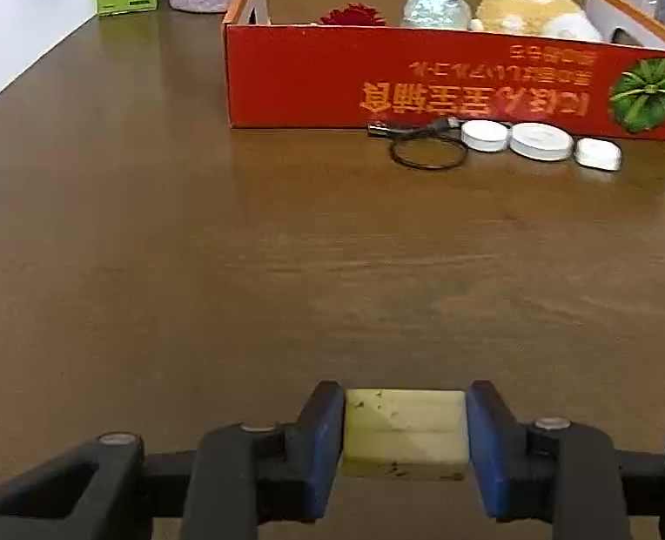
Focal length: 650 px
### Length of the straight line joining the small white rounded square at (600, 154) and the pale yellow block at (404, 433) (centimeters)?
about 30.9 cm

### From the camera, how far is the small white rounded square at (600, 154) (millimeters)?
about 386 mm

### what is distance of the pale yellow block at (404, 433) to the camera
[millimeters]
about 142 mm

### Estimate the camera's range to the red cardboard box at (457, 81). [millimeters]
about 400 mm

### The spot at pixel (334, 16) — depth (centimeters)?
about 53.9 cm

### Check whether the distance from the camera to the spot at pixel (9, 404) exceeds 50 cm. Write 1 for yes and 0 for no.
0

